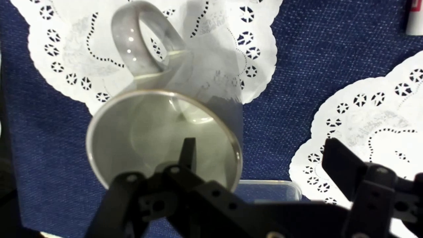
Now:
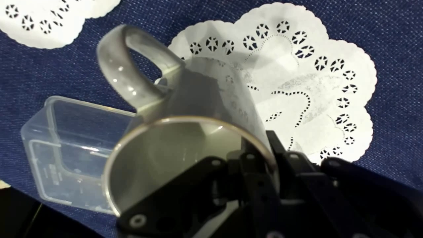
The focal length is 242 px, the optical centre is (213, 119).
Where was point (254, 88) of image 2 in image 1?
[411, 130]
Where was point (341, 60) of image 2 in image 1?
out of view
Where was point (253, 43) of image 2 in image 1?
[407, 89]
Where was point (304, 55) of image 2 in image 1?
out of view
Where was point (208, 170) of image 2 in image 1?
on the gripper
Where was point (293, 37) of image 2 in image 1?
out of view
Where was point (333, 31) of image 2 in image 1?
out of view
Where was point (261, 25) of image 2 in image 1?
[415, 71]
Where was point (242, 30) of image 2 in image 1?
[393, 81]
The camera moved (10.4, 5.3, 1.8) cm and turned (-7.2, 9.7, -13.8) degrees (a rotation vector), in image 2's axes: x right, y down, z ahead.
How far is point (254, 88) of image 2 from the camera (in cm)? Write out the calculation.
Match in image 1: (411, 130)
Lens distortion: small
With the camera's turn undone = (411, 130) rotated by (7.2, -9.7, 13.8) degrees = (346, 137)
Shift in x = 346 − 254 = 92 px
Pixels from centre = 346 − 213 = 133 px
Depth = (focal length × move right − pixels from centre × move ahead) ÷ shift = (242 × 10.4 − 133 × 1.8) ÷ 92 = (2516.8 − 239.4) ÷ 92 = 2277.4 ÷ 92 = 24.8 cm
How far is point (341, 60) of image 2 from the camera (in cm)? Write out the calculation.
Match in image 1: out of view, so can't triangulate
Depth by eye ≈ 22.6 cm
